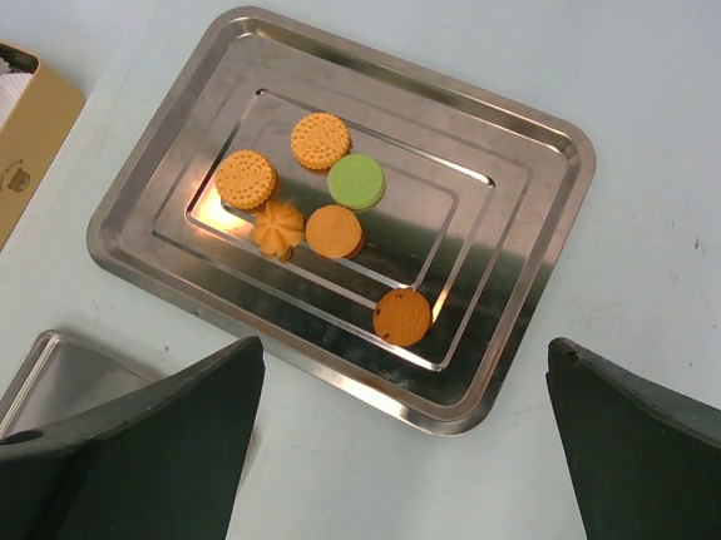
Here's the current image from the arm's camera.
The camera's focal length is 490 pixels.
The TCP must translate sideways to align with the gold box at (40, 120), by 298 millimeters to the left.
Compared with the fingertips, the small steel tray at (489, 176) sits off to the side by 66 millimeters to the right.
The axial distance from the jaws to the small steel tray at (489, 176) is 234 millimeters.
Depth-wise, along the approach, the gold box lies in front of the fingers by 278 millimeters.
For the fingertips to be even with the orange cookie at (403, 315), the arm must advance 134 millimeters.
